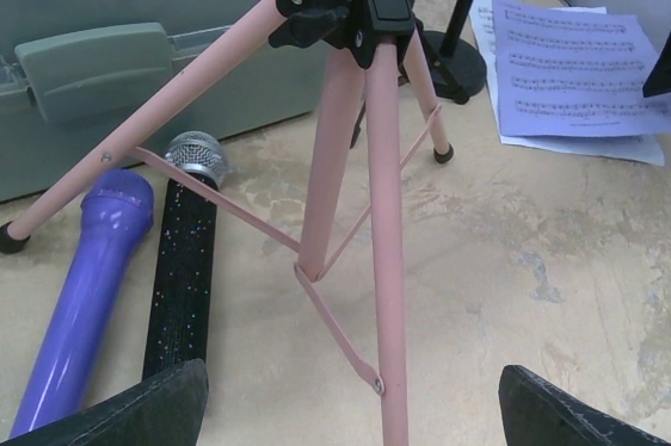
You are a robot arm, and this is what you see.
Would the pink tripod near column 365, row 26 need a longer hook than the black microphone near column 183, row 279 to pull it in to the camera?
no

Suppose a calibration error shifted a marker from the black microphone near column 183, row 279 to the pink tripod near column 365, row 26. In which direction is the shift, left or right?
right

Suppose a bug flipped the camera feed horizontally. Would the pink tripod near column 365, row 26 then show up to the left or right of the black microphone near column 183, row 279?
left

